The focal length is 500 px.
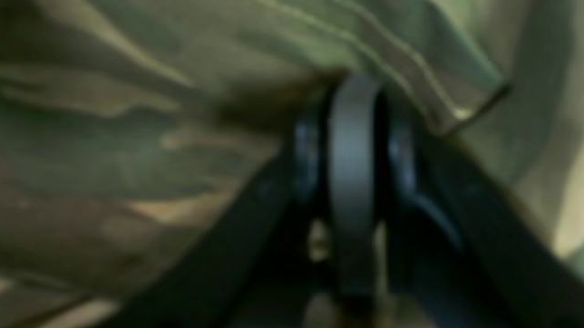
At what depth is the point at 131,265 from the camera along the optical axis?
11.3cm

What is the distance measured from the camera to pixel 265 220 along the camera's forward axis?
79 millimetres

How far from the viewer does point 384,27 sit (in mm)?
95

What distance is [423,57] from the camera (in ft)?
0.32

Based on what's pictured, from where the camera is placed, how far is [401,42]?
0.10 meters

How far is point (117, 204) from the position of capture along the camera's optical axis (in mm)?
113

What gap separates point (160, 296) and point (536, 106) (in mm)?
75

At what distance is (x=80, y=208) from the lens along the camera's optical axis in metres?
0.11

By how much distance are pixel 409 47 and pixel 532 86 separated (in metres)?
0.03

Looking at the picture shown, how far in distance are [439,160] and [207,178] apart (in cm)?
5.0

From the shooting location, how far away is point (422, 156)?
8.5 centimetres

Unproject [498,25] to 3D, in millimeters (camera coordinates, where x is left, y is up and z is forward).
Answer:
(-42, 28, 96)

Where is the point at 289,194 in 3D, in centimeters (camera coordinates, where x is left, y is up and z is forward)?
(0.0, -0.5, 8.4)

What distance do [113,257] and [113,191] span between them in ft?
0.05

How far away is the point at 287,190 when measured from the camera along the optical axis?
0.09 metres

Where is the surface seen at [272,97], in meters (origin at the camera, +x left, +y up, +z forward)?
(0.003, 0.013, 0.102)
